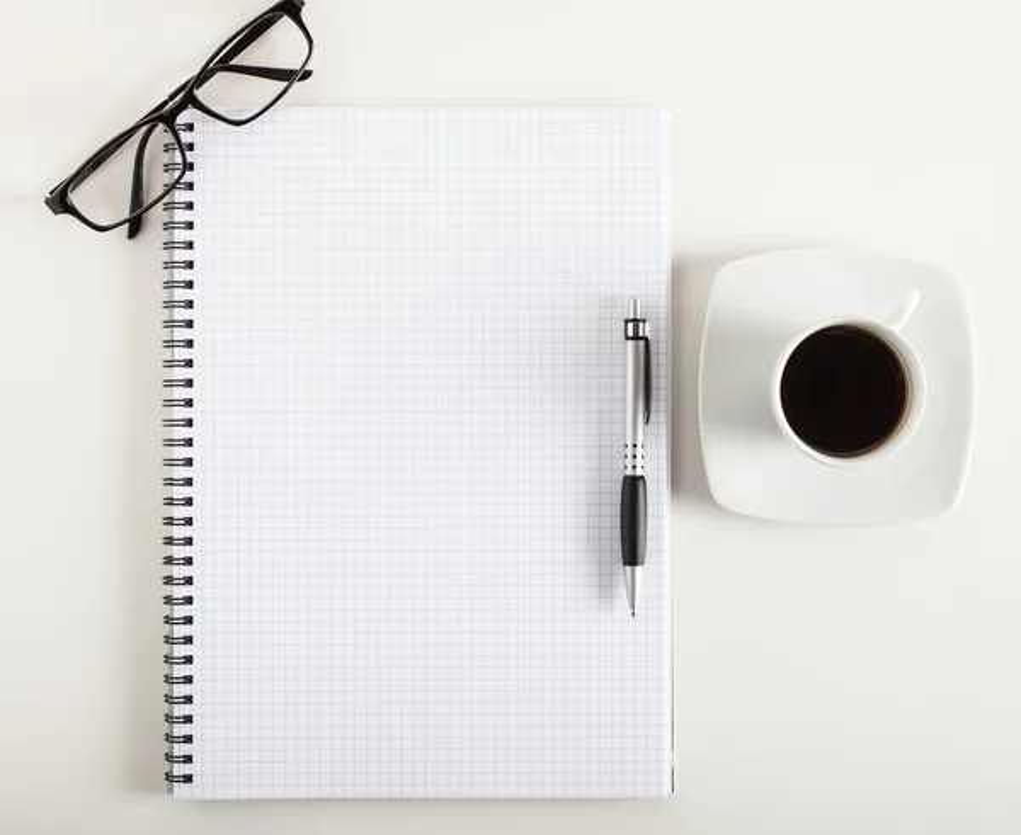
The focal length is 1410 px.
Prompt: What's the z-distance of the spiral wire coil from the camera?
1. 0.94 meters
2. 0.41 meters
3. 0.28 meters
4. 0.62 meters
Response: 4.

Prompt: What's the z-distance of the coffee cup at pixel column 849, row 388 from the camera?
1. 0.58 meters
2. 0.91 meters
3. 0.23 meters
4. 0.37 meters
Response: 1.

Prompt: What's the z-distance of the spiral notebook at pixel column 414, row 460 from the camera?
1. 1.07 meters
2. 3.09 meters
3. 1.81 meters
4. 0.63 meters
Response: 4.

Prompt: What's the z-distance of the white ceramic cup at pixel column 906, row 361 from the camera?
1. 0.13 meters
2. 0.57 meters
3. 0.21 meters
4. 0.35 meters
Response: 2.

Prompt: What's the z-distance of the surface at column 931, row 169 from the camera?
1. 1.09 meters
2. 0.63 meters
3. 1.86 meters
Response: 2.

